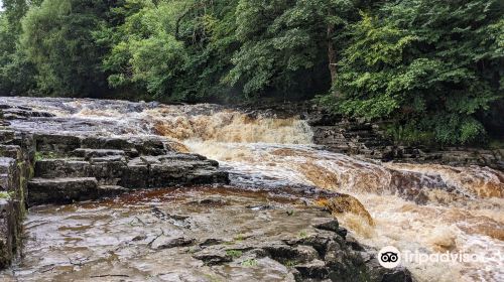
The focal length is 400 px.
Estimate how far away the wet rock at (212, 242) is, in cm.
416.4
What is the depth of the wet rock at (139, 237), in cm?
433.6
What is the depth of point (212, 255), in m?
3.730
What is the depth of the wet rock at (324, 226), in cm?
476.2
